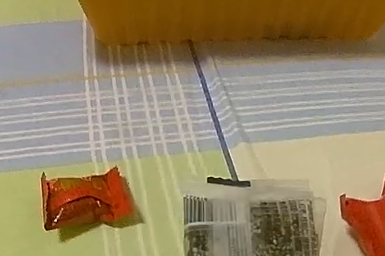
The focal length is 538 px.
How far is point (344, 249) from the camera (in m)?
0.276
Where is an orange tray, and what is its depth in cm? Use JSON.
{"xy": [240, 24], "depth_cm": 37.3}
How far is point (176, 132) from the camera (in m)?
0.323
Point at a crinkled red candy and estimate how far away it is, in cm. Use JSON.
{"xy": [85, 197], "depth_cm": 26.0}
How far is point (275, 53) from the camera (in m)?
0.387
